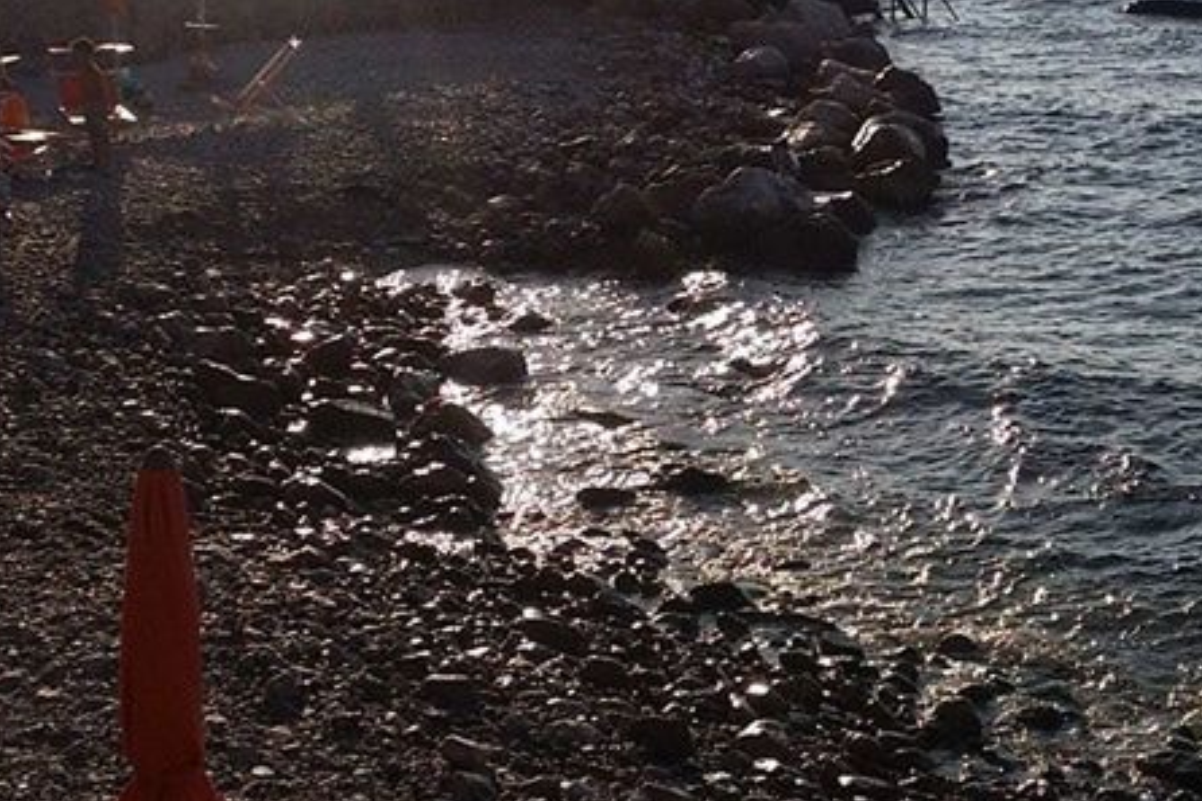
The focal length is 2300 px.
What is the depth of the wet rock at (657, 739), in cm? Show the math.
Edge pixels: (630, 738), (692, 738)
Actual size ≈ 35.8 cm
Apparent size = 692 − 630 = 62 px
Distance = focal length × actual size ÷ apparent size = 2300 × 35.8 ÷ 62 = 1328.1 cm
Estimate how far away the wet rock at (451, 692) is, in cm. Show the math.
Edge pixels: (420, 692), (483, 697)
Actual size ≈ 36.2 cm
Apparent size = √((483 − 420)² + (697 − 692)²) = 63 px
Distance = focal length × actual size ÷ apparent size = 2300 × 36.2 ÷ 63 = 1321.6 cm
